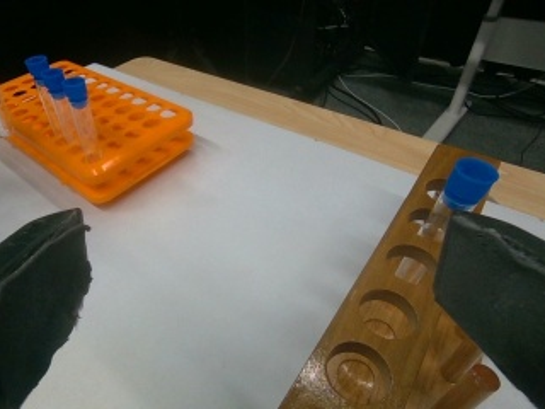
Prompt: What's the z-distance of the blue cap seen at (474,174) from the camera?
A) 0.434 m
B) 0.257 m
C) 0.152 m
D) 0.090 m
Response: C)

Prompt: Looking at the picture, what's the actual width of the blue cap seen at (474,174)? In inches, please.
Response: 0.6 in

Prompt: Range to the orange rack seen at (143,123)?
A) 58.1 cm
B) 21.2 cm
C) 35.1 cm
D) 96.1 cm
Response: C)

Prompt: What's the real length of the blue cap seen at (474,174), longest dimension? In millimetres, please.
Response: 23 mm

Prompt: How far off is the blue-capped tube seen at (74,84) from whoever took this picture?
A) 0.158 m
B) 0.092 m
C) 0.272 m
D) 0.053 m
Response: C)

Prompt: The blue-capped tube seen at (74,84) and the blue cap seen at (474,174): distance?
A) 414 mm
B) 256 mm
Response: B)

